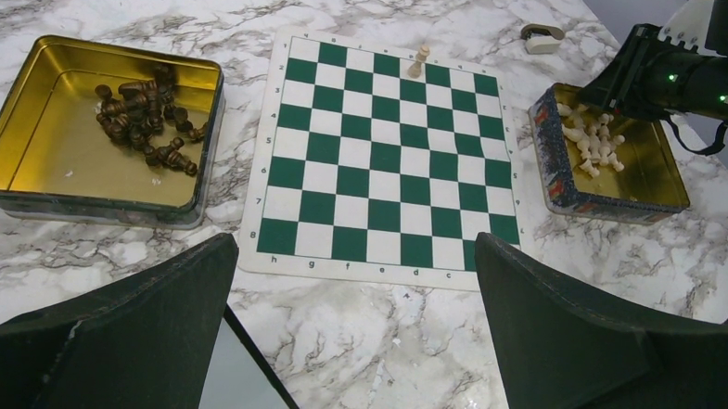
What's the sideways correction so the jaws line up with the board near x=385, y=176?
right 2 centimeters
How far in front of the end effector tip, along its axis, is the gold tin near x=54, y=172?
about 18 centimeters
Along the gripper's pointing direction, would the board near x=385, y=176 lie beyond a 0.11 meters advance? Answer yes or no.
yes
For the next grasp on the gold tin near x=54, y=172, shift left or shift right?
left
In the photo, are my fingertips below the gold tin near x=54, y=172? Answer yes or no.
yes
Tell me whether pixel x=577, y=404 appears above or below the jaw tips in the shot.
below
